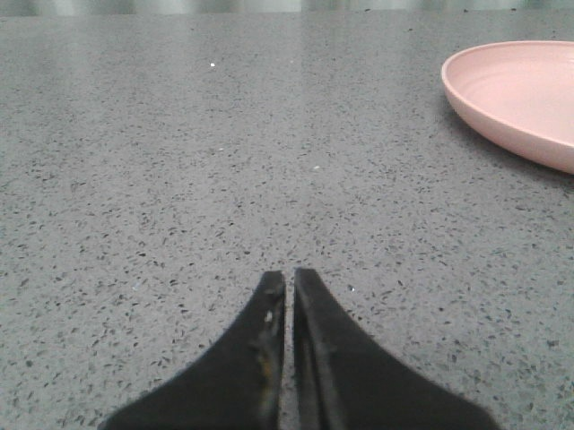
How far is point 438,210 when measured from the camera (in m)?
0.225

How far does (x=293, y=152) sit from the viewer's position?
0.275 metres

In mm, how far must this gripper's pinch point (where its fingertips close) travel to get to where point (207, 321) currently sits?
61

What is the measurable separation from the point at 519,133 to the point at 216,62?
0.934 ft

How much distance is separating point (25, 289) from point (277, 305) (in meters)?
0.138

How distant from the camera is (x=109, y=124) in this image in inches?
12.22

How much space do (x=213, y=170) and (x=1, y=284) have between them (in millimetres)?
117

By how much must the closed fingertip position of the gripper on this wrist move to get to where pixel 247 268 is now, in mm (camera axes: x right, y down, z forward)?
(-17, -2, 74)

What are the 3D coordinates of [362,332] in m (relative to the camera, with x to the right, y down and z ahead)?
(0.014, 0.025, 0.081)

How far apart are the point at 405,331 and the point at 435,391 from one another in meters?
0.107

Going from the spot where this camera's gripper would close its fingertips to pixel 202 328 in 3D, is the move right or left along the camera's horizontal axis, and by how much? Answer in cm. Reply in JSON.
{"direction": "left", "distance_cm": 3.1}

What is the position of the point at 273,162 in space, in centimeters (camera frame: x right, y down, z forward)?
(-0.9, -2.1, 26.6)

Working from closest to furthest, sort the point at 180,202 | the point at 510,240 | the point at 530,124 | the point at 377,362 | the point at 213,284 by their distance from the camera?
the point at 377,362 < the point at 213,284 < the point at 510,240 < the point at 180,202 < the point at 530,124

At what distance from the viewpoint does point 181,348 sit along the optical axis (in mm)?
157

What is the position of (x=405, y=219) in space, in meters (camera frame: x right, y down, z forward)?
(0.058, 0.011, 0.219)

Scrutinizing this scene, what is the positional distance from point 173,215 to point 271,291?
137 millimetres

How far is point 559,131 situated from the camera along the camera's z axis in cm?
29.5

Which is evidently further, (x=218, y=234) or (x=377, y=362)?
(x=218, y=234)

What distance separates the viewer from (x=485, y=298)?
17.5cm

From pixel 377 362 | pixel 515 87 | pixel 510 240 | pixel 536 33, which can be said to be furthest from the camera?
pixel 536 33

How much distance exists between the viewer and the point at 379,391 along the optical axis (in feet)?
0.197

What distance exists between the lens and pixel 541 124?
0.995 feet

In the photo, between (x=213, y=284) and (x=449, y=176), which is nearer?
(x=213, y=284)

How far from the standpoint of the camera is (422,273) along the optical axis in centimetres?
18.7

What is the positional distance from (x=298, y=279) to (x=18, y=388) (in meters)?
0.107

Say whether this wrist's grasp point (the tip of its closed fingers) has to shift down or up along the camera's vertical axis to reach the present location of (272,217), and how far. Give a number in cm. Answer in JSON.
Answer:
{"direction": "up", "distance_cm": 2.3}

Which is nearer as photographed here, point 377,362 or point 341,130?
point 377,362
